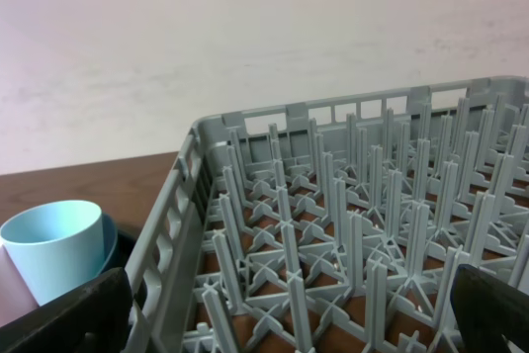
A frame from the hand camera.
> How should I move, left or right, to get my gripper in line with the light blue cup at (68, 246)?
Left.
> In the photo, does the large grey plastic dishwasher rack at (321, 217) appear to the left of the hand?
No.
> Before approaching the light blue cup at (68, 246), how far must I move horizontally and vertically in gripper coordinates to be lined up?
Left: 18.4 centimetres, then down: 9.2 centimetres.
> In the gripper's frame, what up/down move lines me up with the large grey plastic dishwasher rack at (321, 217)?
Down: 13.3 centimetres.
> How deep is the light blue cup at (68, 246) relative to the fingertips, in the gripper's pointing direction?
~14.4 centimetres.
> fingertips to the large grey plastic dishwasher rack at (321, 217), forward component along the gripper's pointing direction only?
~26.0 centimetres.
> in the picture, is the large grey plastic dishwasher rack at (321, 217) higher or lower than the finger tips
Higher.
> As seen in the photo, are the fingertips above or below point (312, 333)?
Above.
